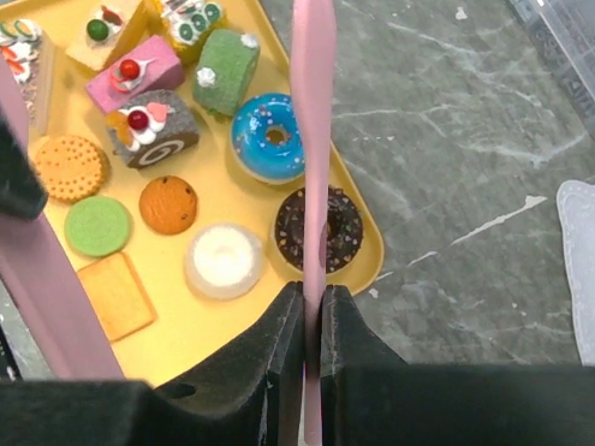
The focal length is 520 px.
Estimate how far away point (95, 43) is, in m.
0.364
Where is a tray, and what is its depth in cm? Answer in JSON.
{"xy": [198, 321], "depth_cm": 38.4}
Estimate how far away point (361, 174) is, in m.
0.426
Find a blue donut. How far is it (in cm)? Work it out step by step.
Location: (269, 158)
Edge pixels: (256, 97), (276, 183)
Size in the image = sqrt((276 - 256)^2 + (183 - 97)^2) = 88 px
Real size: about 6.4 cm
Depth = focal length * real size / size in the image = 520 * 6.4 / 88 = 37.8 cm
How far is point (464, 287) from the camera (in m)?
0.430
